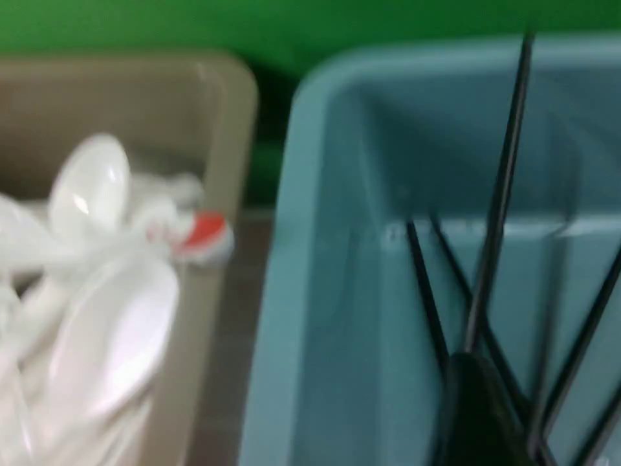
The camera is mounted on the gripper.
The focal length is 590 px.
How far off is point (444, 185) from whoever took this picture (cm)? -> 25.1
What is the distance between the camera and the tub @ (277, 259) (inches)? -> 6.5
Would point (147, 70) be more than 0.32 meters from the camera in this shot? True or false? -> false
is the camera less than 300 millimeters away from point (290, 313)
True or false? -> true
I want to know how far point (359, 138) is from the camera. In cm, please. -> 22.9
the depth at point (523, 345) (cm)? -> 22.7
